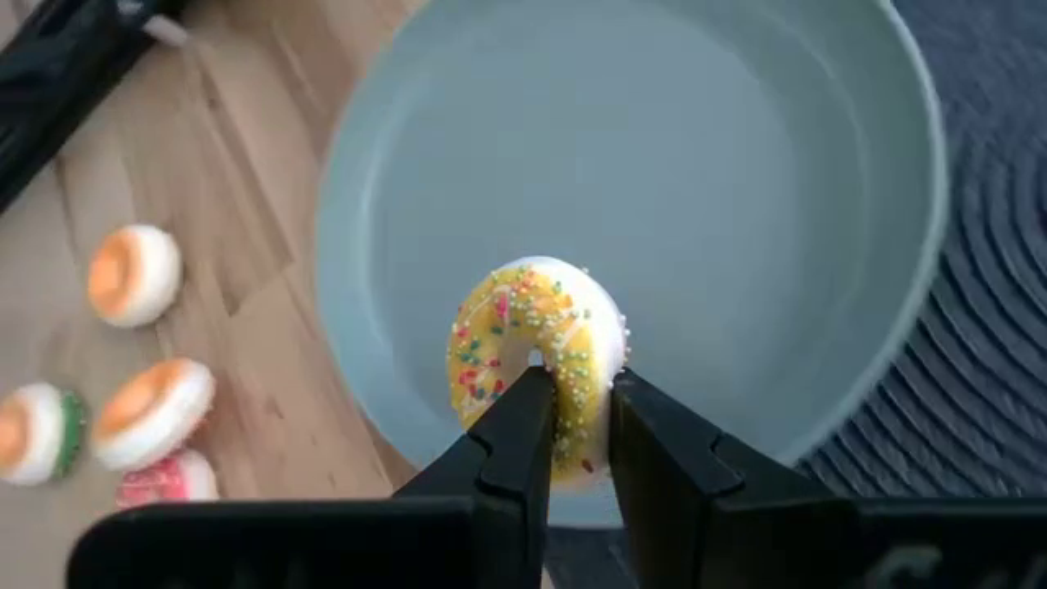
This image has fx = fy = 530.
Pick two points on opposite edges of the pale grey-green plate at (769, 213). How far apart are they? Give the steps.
Real size ≈ 20.6 cm
Edges: (318, 233), (943, 233)
Apparent size = 943 - 318 = 625 px
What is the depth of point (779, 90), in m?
0.151
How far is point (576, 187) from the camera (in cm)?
17.2
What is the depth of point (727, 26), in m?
0.160
